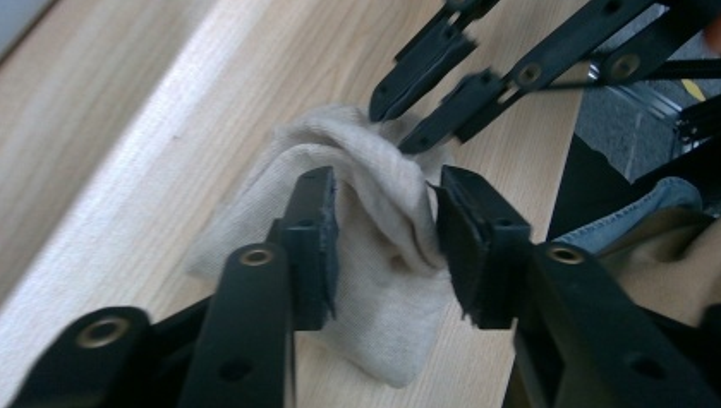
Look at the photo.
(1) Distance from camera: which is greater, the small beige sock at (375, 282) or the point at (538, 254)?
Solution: the small beige sock at (375, 282)
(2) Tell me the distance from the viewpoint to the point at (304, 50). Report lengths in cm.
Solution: 16.0 cm
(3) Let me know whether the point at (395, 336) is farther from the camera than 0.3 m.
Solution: no
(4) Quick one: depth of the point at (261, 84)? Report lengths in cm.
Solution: 15.2 cm
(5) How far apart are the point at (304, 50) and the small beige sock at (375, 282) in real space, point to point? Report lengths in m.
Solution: 0.103 m
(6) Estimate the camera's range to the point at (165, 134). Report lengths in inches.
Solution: 5.4 in
